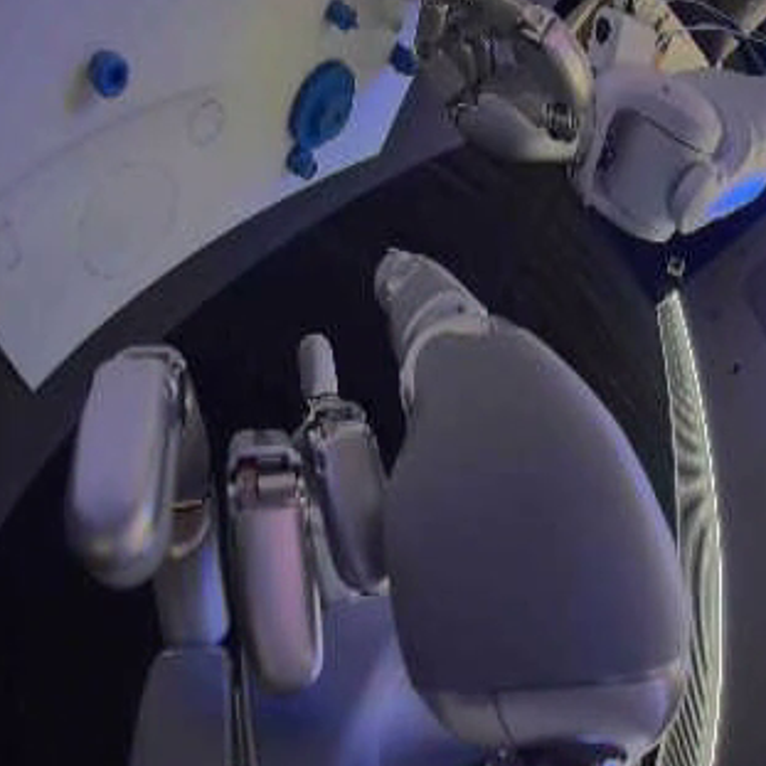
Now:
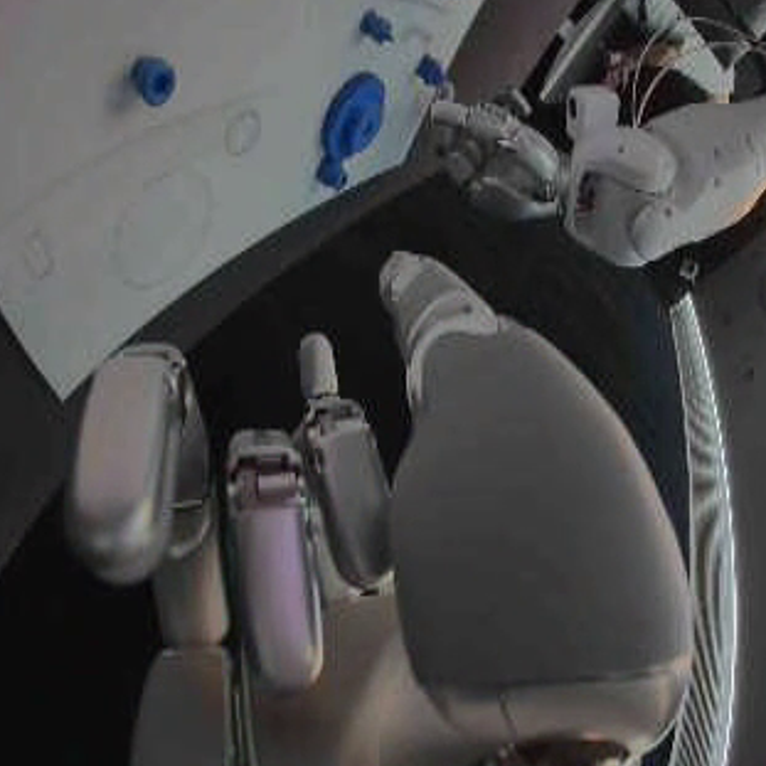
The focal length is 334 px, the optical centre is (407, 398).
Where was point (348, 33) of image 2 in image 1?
[312, 21]
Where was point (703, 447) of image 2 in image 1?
[688, 436]
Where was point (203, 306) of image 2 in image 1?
[173, 297]
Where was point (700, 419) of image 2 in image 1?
[686, 410]
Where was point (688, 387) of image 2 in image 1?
[674, 379]
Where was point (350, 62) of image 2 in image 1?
[316, 50]
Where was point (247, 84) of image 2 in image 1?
[208, 75]
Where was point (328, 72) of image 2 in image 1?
[292, 61]
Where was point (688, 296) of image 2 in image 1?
[674, 293]
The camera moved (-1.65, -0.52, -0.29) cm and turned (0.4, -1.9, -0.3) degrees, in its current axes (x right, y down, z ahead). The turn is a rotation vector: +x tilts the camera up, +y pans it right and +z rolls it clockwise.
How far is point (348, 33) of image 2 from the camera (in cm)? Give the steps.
Same point in image 1: (312, 21)
Lens distortion: too large to triangulate
Estimated depth ≈ 15.7 cm
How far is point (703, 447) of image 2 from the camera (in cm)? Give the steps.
Same point in image 1: (688, 436)
Lens distortion: too large to triangulate
Estimated depth ≈ 140.8 cm
